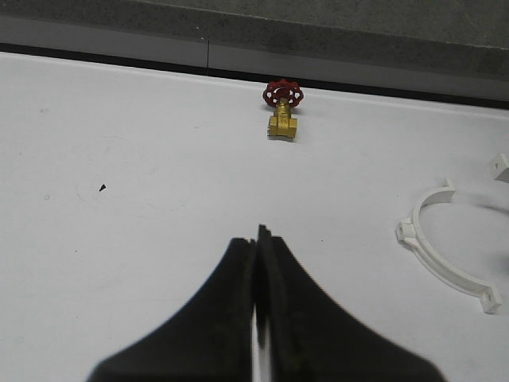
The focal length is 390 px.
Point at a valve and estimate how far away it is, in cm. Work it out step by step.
Location: (283, 95)
Opposite edges: (278, 135), (285, 79)
Span in pixels = √((285 − 278)² + (135 − 79)²) = 56 px
True span ≈ 7.4 cm
Distance from the camera = focal length × true span ÷ span in pixels = 390 × 7.4 ÷ 56 = 51.5 cm
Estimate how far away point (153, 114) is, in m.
0.495
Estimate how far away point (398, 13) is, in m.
0.549
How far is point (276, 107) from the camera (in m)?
0.502
